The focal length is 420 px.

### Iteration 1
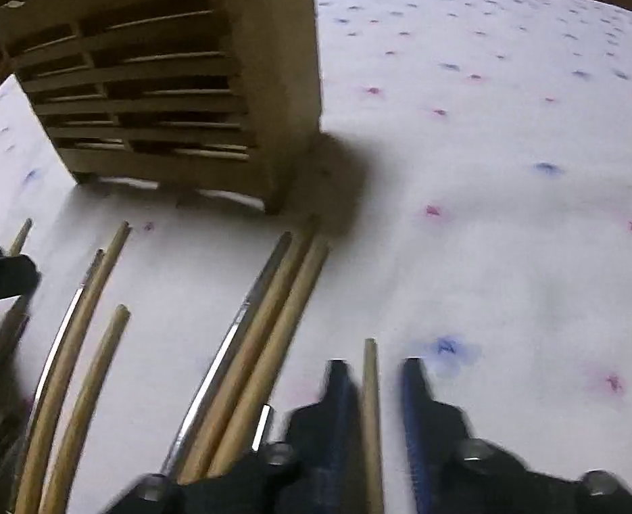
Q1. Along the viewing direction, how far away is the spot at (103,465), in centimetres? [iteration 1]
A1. 12


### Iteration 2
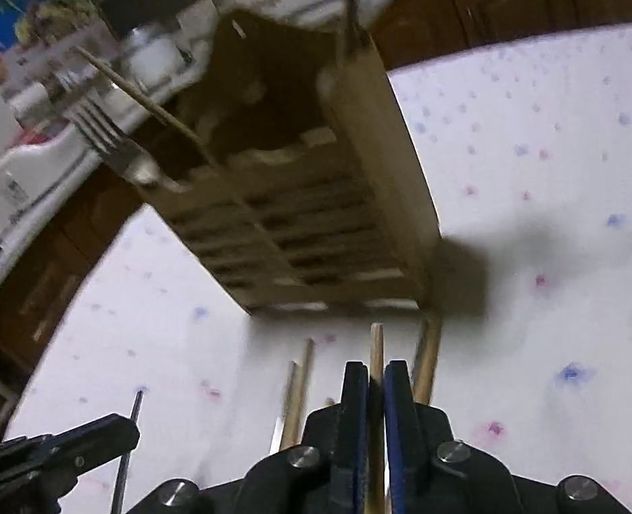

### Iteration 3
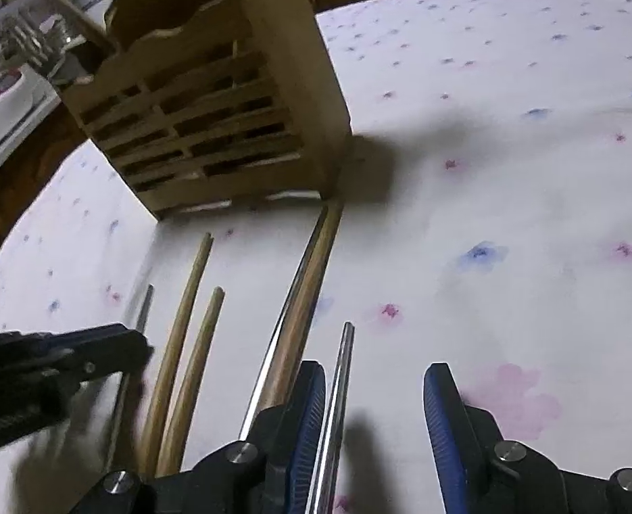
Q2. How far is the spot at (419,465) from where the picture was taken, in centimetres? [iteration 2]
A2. 7


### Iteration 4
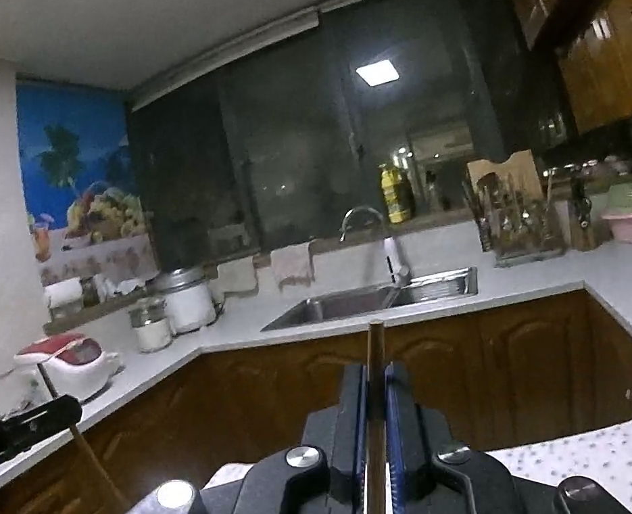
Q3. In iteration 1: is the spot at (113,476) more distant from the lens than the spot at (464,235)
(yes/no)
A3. No

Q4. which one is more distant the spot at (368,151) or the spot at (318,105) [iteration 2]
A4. spot at (318,105)

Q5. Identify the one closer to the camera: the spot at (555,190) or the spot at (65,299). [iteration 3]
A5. spot at (555,190)

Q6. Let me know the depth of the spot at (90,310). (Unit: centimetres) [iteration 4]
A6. 172

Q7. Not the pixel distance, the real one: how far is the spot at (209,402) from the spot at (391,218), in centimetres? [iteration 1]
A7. 10

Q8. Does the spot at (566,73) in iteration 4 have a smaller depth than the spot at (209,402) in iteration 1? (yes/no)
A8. No

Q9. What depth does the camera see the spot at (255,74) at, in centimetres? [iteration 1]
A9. 13

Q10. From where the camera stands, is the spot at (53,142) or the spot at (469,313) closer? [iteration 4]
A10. spot at (469,313)

